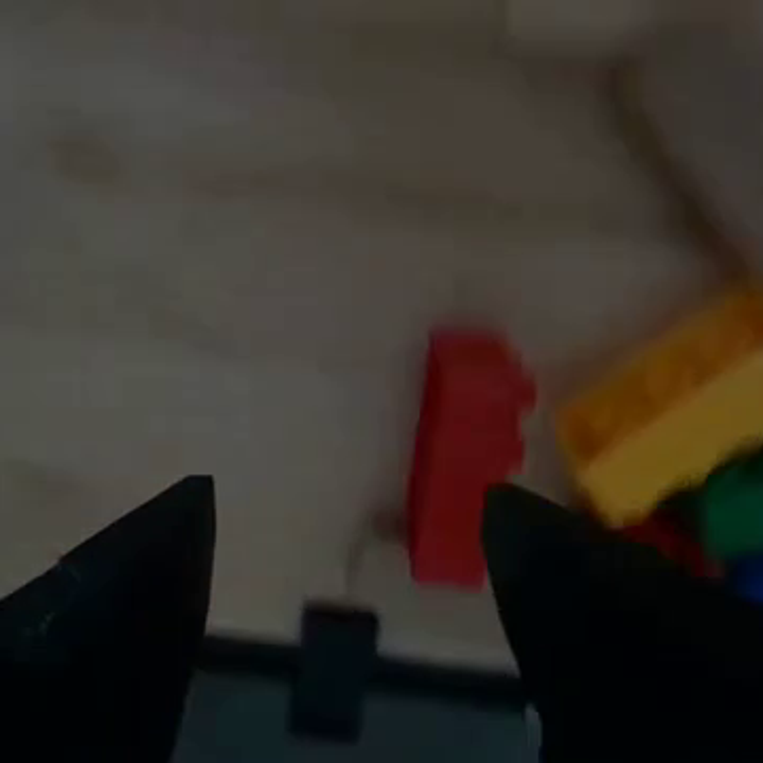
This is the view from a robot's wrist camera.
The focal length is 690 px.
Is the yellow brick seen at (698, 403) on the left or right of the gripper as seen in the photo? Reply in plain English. To line up with the yellow brick seen at (698, 403), the gripper must shift right.
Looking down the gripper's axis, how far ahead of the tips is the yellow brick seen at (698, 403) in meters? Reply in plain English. The yellow brick seen at (698, 403) lies ahead of the gripper tips, along the gripper axis, by 0.053 m.
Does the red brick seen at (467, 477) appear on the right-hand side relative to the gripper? Yep.
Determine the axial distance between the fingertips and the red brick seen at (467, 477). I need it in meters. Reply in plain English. Along the tool axis, the red brick seen at (467, 477) sits beyond the tool tip by 0.058 m.
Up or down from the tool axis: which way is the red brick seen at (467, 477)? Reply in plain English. For pointing at the red brick seen at (467, 477), the required vertical shift in the gripper's own frame is down.
